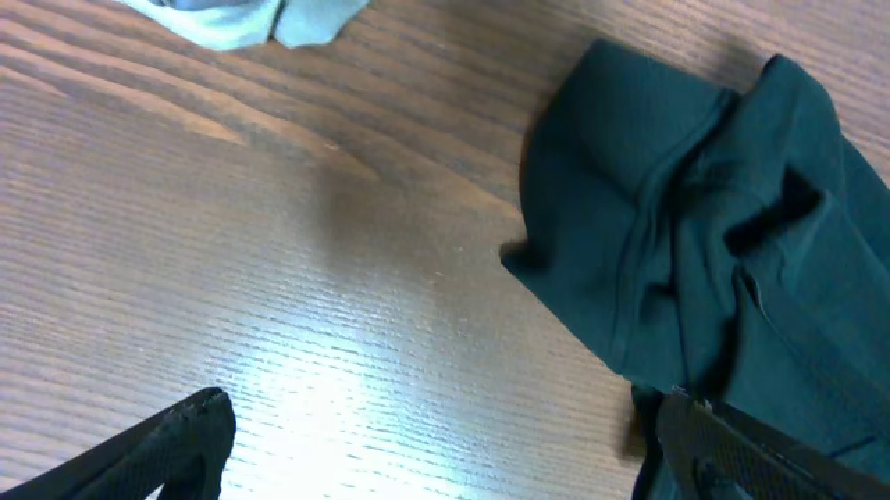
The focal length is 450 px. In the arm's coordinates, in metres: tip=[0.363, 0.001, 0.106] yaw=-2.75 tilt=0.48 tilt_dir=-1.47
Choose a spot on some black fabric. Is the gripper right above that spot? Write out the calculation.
Black fabric: at (702, 257)
Where the gripper would land: (409, 322)
Offset right in the image ~ 0.147 m
Offset up in the image ~ 0.032 m
Image right, in the arm's axes = (cos(yaw), sin(yaw)) = (cos(-2.75), sin(-2.75)) = (-0.924, -0.382)
Image up, in the arm's axes = (-sin(yaw), cos(yaw)) = (0.382, -0.924)
Move = offset right * image right + offset up * image up = 0.147 * (-0.924, -0.382) + 0.032 * (0.382, -0.924) = (-0.124, -0.086) m
New position = tip + move = (0.363, 0.001) + (-0.124, -0.086) = (0.239, -0.085) m
Length of the move = sqrt((-0.124)**2 + (-0.086)**2) = 0.151 m
Lined up (within 0.02 m)? 0.151 >= 0.02, so no
